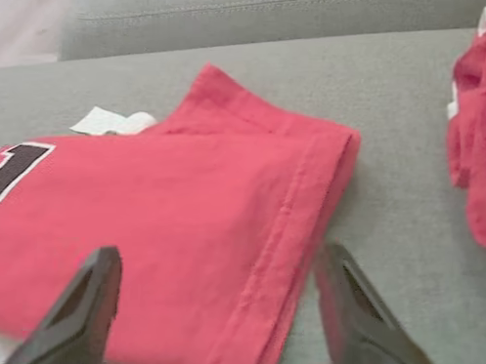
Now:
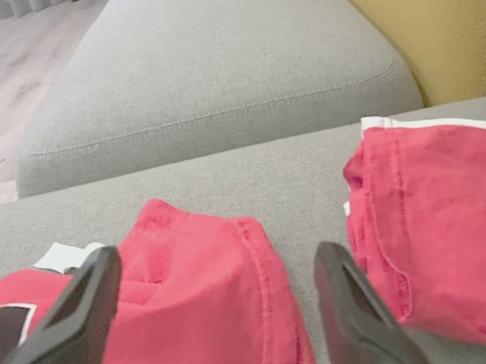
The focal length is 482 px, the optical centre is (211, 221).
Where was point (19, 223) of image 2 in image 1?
[60, 85]
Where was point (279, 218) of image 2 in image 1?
[355, 115]
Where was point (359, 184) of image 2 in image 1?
[473, 83]
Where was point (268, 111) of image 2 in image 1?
[346, 5]
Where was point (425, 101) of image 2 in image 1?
out of view
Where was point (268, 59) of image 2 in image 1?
out of view
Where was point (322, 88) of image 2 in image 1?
out of view
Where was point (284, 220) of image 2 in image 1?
[361, 118]
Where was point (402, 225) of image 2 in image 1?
out of view
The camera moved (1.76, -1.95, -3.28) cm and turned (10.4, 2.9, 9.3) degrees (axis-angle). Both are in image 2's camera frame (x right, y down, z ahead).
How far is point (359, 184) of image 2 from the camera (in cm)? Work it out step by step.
Same point in image 1: (473, 83)
Lens distortion: small
Without the rotation = (473, 83) rotated by (-10.4, -2.9, -9.3) degrees = (415, 140)
Disparity in x = 415 - 359 = 56 px
Pixels from centre = 415 - 211 = 204 px
Depth = (focal length * move right - pixels from centre * move ahead) / disparity = (482 * 1.76 - 204 * (-3.28)) / 56 = (848.32 - (-669.12)) / 56 = 1517.44 / 56 = 27.1 cm
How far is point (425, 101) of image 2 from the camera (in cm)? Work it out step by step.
Same point in image 1: out of view, so can't triangulate
Depth ~ 62.7 cm
